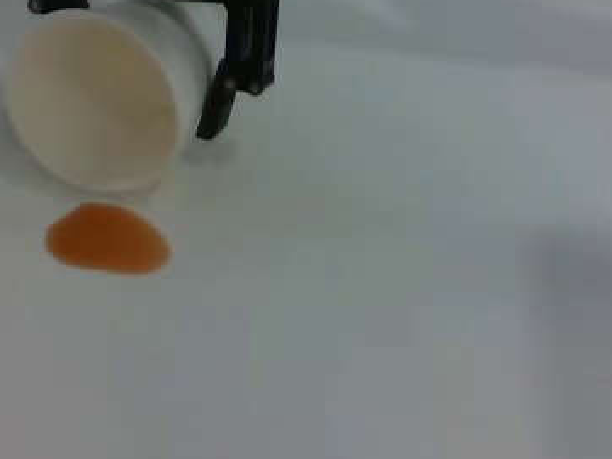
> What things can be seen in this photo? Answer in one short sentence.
A white cup, a flat orange object and black gripper fingers can be seen over a pale surface.
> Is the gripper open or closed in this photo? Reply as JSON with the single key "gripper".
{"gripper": "open"}
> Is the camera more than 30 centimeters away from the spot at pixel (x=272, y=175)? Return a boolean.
true
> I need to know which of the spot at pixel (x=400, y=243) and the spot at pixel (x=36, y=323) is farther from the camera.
The spot at pixel (x=400, y=243), by depth.
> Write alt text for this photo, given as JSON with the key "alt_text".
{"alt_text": "Black gripper fingers at a white cup, with an orange object beside it on a pale surface."}
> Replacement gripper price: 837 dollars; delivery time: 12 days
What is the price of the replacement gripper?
837 dollars
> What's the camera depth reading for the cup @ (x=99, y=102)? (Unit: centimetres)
The depth is 39.0 centimeters.
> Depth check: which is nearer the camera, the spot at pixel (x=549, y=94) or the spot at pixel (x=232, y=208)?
The spot at pixel (x=232, y=208) is nearer.
